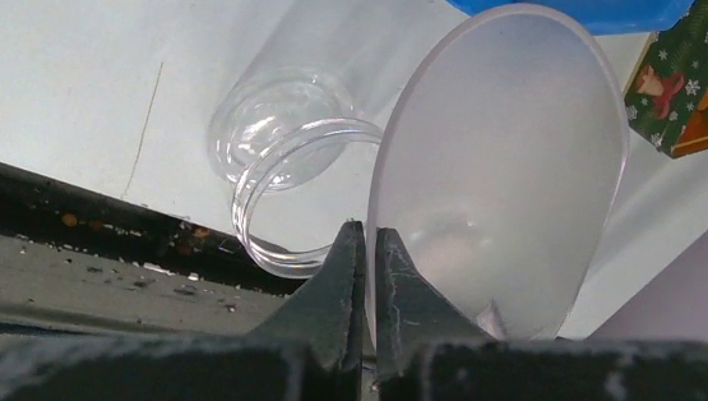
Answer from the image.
From where this photo was taken, how far away is the point at 211,46? Answer in a sentence. From where the picture was taken, the point at 211,46 is about 24.0 centimetres away.
For the point at 220,88 and the point at 160,258, which is farther from the camera? Answer in a sentence. As for the point at 220,88 and the point at 160,258, the farther away is the point at 160,258.
What's the range from the camera to the point at 130,22? Answer in a sentence. The picture puts the point at 130,22 at a depth of 21.9 centimetres.
